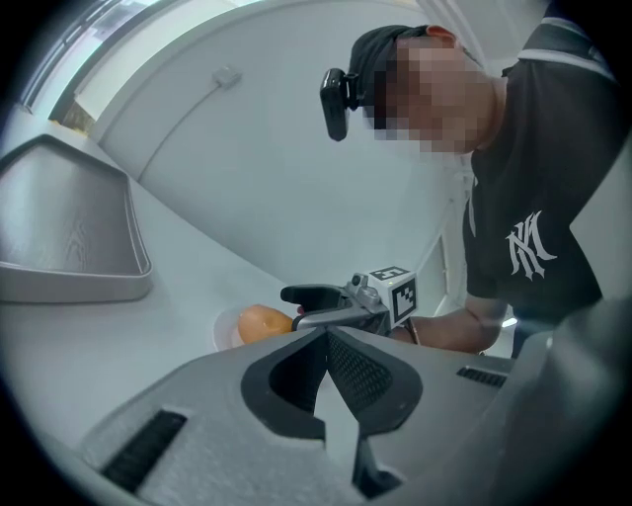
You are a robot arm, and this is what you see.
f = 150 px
* **real distance the surface at <250, 268> to the surface at <413, 235> (cm):** 146.1
* **farther from camera (the surface at <250, 268> vs the surface at <394, 247>):** surface at <394, 247>
* **depth margin the surface at <443, 207> over the surface at <200, 303> (cm):** 112.3
* **deeper object, the surface at <213, 223> vs the surface at <413, 235>:** surface at <413, 235>
* **the surface at <306, 211> depth estimate (cm):** 73.6
